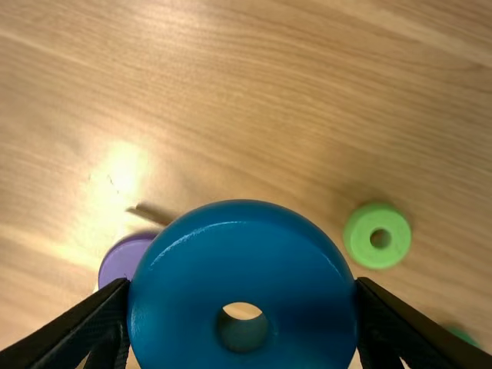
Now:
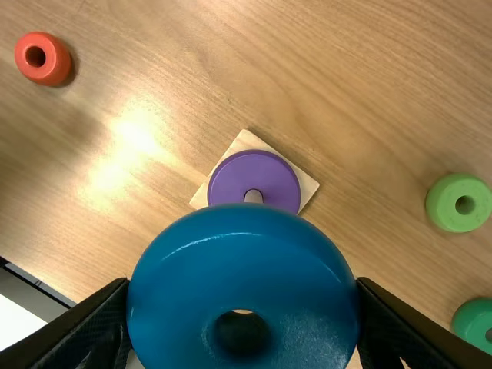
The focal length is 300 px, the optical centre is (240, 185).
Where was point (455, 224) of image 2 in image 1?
[375, 260]
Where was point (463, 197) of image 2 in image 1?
[377, 230]
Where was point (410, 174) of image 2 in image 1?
[320, 213]
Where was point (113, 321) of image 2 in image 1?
on the gripper
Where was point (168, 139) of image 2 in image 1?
[60, 234]
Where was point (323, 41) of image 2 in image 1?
[190, 101]
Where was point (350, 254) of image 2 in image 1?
hidden
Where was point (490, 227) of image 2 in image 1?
[420, 249]
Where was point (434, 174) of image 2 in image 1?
[345, 208]
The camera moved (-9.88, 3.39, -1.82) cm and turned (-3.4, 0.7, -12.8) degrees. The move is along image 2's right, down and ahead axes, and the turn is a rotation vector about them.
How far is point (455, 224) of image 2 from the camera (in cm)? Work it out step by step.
Match in image 1: (375, 260)
Lens distortion: small
With the camera's turn undone = (375, 260) rotated by (3.4, -0.7, 12.8) degrees = (351, 268)
Shift in x = 351 - 455 = -104 px
Pixels from centre = 351 - 240 = 111 px
Depth = (focal length · move right - pixels from centre · move ahead) / shift = (300 · (-9.88) - 111 · (-1.82)) / (-104) = (-2964 - (-202.02)) / (-104) = -2761.98 / (-104) = 26.6 cm
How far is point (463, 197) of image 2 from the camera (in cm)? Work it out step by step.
Match in image 1: (377, 230)
Lens distortion: small
With the camera's turn undone = (377, 230) rotated by (3.4, -0.7, 12.8) degrees = (360, 240)
Shift in x = 360 - 463 = -103 px
Pixels from centre = 360 - 240 = 120 px
Depth = (focal length · move right - pixels from centre · move ahead) / shift = (300 · (-9.88) - 120 · (-1.82)) / (-103) = (-2964 - (-218.4)) / (-103) = -2745.6 / (-103) = 26.7 cm
